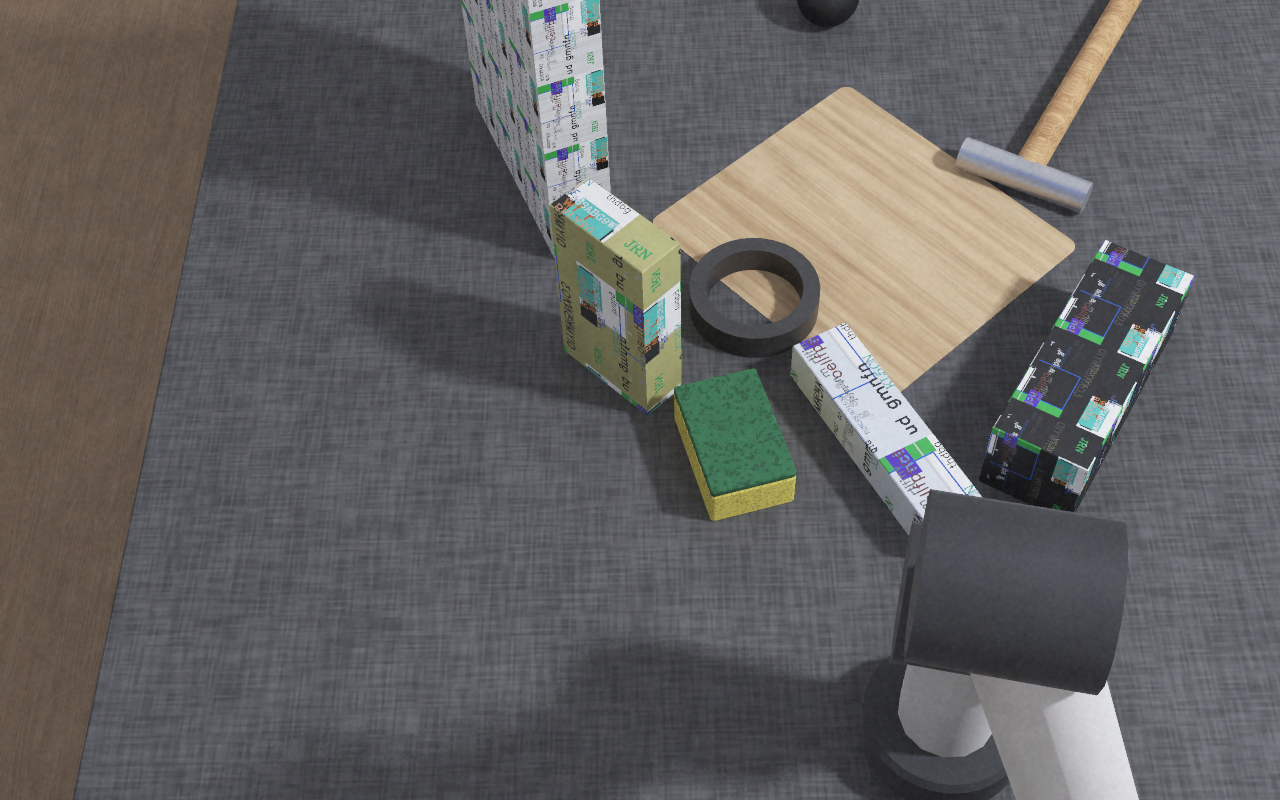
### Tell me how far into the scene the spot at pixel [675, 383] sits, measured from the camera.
roughly 1.24 meters

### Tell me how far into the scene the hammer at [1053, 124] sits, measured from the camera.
roughly 1.37 meters

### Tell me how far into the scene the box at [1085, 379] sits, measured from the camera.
roughly 1.16 meters

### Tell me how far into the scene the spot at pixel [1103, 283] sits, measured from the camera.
roughly 1.21 meters

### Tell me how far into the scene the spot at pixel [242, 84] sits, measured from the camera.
roughly 1.46 meters

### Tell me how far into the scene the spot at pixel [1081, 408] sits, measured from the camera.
roughly 1.14 meters

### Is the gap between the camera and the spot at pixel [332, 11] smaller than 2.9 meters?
yes

